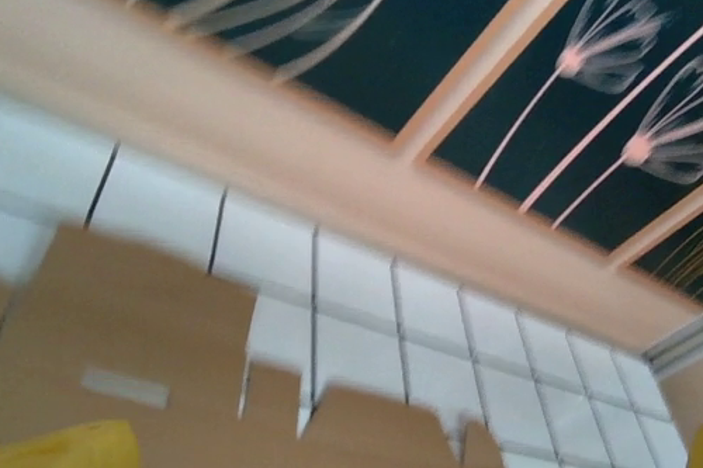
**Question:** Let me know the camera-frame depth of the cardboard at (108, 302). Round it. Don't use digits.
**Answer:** Sixteen inches.

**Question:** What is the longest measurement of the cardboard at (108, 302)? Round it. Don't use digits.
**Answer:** Six inches.

